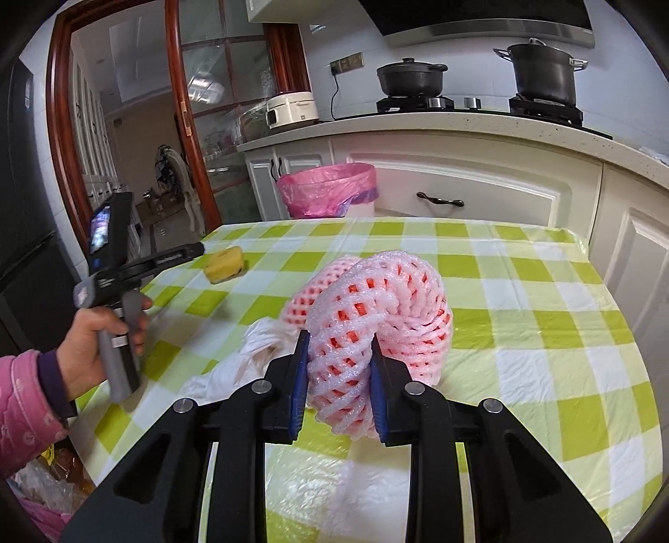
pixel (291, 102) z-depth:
1132 millimeters
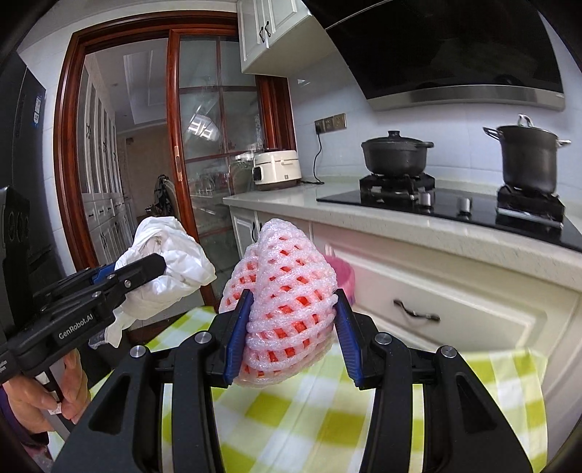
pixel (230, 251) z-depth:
1567 millimeters
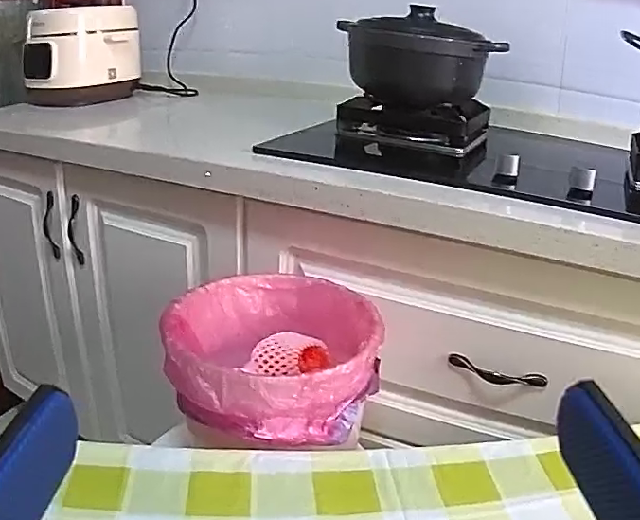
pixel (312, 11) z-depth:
1242 millimeters
